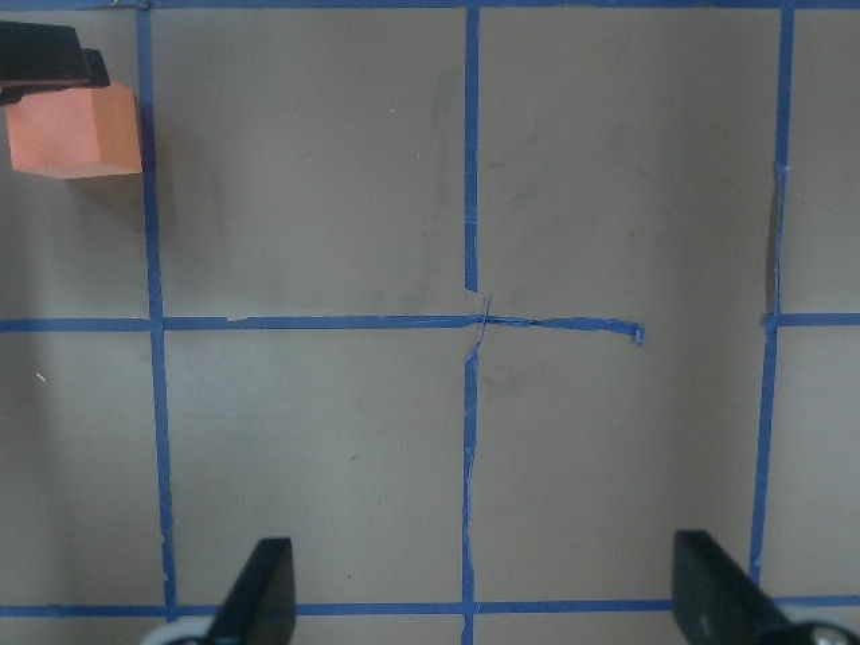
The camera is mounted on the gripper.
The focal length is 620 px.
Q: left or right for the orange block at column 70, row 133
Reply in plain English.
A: Measured against the claw, the orange block at column 70, row 133 lies left.
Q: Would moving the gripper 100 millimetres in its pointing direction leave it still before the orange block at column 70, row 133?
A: Yes
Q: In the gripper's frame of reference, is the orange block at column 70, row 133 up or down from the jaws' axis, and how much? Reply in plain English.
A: The up/down offset of the orange block at column 70, row 133 from the tool axis, in the gripper's frame, is 156 millimetres up.
